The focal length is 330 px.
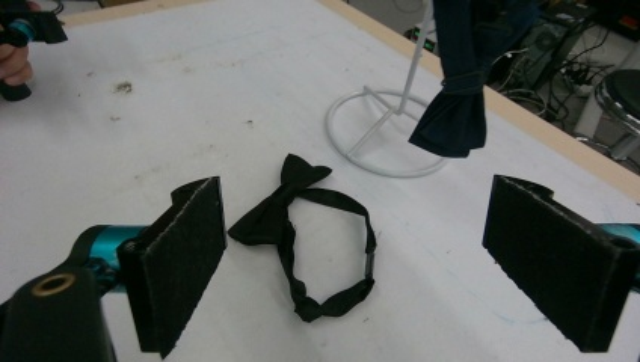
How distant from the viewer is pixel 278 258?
24.5 cm

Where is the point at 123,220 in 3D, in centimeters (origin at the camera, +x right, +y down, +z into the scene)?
(-15.6, 3.2, 25.8)

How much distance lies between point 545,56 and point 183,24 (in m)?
1.543

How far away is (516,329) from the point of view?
222 millimetres

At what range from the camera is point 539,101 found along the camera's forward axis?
4.878 feet

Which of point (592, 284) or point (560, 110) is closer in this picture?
point (592, 284)

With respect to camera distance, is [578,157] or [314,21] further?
[314,21]

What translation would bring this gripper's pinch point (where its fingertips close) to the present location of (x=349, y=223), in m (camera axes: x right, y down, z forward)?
(0.015, 0.029, 0.157)

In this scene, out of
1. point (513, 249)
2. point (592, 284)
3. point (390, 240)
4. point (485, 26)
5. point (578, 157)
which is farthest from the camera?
point (578, 157)

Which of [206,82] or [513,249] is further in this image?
[206,82]

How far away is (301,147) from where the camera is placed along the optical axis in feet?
1.066

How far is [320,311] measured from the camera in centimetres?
21.2

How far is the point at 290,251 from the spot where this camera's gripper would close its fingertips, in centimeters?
13.7

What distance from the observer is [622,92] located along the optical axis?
84.9cm

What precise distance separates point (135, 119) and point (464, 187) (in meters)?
0.332

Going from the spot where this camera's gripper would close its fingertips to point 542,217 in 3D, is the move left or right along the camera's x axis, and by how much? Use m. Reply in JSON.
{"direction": "right", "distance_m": 0.043}

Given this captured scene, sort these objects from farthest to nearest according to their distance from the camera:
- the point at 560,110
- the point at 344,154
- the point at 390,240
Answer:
the point at 560,110 > the point at 344,154 > the point at 390,240

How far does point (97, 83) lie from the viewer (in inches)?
14.61

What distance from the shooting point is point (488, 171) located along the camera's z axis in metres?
0.318

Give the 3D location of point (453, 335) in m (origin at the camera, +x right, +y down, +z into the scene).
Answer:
(0.089, 0.104, 0.218)

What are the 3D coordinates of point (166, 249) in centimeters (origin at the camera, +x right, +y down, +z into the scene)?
(-3.2, 1.5, 6.9)

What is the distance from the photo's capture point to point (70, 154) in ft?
0.982

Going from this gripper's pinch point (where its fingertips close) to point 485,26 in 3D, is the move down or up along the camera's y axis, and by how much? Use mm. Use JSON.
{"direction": "up", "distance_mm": 92}

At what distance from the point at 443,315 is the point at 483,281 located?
0.046 metres

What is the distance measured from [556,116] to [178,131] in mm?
1646

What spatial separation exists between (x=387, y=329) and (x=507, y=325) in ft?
0.278

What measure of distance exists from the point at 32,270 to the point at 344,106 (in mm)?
308
